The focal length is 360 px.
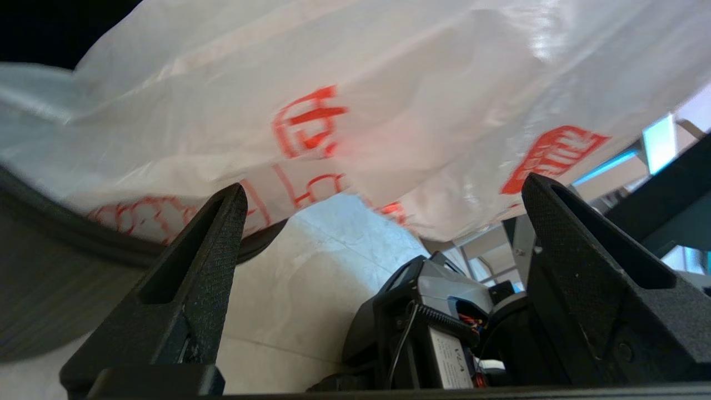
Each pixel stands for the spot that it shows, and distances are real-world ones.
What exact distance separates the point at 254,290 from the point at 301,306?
4.24 inches

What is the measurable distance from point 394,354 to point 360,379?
0.09m

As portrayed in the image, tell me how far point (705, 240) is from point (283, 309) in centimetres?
56.3

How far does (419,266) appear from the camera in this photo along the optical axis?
58.4 cm

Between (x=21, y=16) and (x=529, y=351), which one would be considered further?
(x=529, y=351)

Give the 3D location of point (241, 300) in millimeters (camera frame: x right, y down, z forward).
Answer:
(-181, 152, 569)

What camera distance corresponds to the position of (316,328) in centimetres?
67.3

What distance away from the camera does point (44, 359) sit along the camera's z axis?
343 mm

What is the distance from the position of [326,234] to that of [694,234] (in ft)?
2.21

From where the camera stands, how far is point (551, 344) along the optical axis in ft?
1.35

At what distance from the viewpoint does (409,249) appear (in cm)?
123.1

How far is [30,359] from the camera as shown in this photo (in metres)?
0.34

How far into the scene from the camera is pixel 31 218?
166mm

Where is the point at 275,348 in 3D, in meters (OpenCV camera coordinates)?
(-0.127, 0.230, 0.572)

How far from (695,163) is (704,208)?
39mm

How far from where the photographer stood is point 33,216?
0.17 metres

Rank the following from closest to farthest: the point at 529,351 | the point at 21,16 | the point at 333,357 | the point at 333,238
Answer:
the point at 21,16, the point at 529,351, the point at 333,357, the point at 333,238

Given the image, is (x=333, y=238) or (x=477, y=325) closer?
(x=477, y=325)

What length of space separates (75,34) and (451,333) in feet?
1.75

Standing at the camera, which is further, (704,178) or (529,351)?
(529,351)

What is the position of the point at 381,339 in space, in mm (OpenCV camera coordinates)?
(35, 182, 485)

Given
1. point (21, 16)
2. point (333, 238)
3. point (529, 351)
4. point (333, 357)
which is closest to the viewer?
point (21, 16)

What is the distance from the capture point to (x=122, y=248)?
19.7cm
